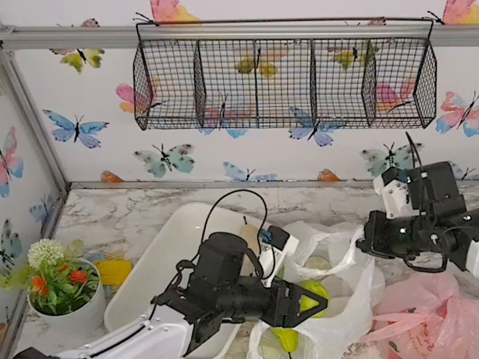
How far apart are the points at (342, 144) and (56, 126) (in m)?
0.662
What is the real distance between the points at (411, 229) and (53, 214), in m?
0.906
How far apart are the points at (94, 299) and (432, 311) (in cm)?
59.8
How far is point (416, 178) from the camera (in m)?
0.701
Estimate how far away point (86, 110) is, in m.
1.110
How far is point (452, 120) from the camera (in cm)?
113.9
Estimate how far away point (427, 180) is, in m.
0.685
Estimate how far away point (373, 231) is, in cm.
76.7
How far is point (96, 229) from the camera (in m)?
1.159
